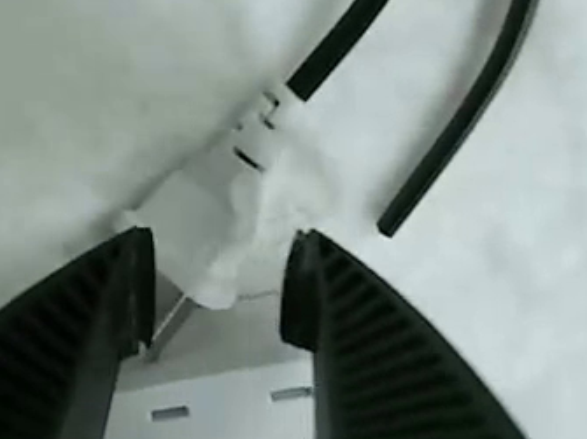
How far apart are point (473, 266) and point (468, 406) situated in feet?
0.184

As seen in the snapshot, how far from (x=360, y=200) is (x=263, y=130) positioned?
2.1cm

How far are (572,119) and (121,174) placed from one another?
0.251ft

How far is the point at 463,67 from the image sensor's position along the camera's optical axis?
5.25 inches

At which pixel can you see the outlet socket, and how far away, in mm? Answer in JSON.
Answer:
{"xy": [218, 438], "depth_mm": 154}

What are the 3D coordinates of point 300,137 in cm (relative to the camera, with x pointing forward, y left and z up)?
(13.8, -0.1, 1.4)

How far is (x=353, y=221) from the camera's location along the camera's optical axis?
0.479 ft

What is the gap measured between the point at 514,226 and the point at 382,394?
59 millimetres

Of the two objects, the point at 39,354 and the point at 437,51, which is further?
the point at 437,51

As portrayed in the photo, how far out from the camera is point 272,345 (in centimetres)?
14.9

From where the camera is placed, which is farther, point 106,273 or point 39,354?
point 106,273

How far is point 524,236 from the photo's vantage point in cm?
14.8

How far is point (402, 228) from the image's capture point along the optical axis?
0.147m

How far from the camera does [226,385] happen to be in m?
0.148

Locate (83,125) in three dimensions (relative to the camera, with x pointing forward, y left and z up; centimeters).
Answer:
(13.7, 3.7, 1.7)

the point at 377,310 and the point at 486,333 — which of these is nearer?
the point at 377,310

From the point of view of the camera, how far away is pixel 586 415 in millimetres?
165

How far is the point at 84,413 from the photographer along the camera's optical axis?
0.336 ft
